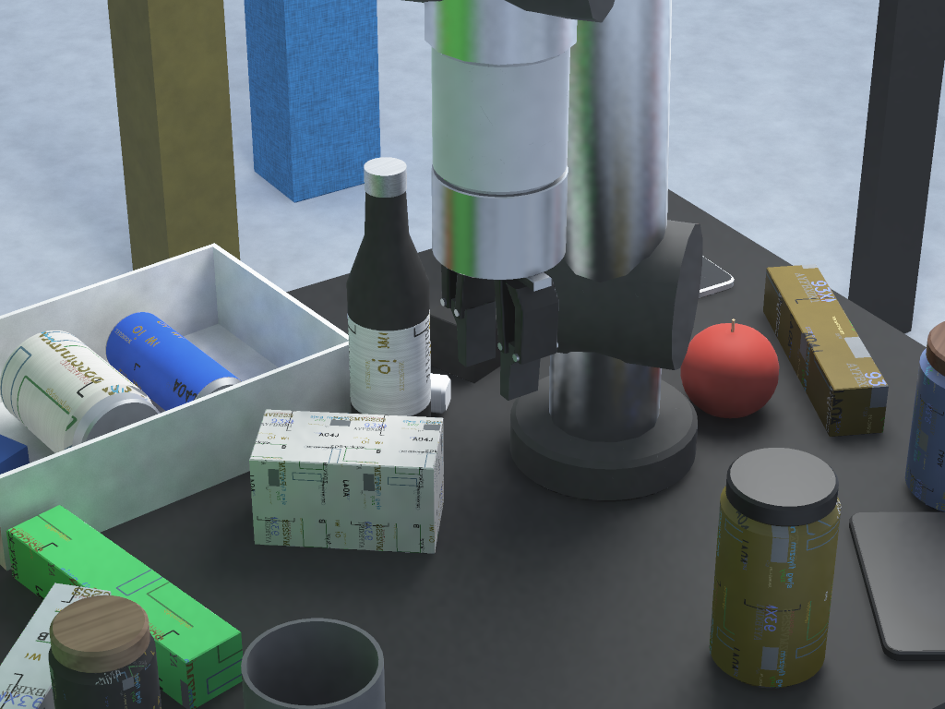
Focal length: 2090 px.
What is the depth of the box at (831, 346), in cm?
167.8
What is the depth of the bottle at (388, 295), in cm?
157.0
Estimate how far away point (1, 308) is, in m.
3.153
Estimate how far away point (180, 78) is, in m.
2.942
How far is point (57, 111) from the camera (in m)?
3.772
